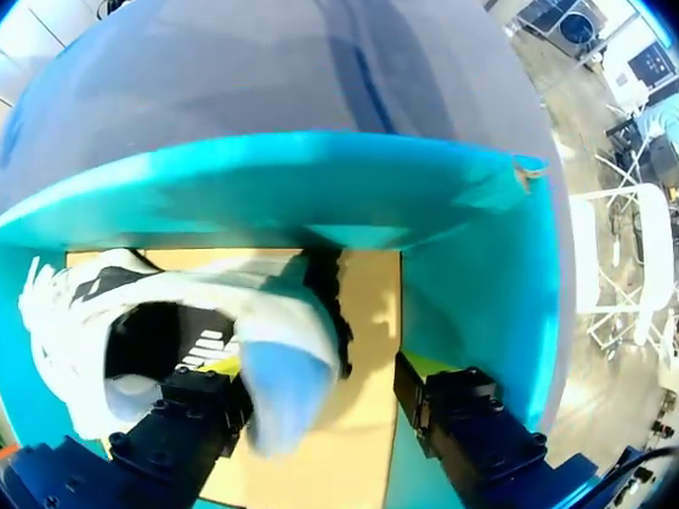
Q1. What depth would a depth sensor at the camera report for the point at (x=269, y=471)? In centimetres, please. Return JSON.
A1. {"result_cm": 16.6}

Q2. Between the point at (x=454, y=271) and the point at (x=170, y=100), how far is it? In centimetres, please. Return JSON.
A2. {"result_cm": 29.8}

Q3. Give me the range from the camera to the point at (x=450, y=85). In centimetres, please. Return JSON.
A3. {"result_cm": 21.1}

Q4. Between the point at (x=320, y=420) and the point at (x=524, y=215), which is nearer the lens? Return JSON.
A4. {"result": "point at (x=524, y=215)"}

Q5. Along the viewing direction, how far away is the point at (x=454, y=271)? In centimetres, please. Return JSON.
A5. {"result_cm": 10.8}

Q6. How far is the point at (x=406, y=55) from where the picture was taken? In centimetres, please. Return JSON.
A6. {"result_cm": 21.2}

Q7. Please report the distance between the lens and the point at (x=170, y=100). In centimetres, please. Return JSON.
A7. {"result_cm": 19.1}

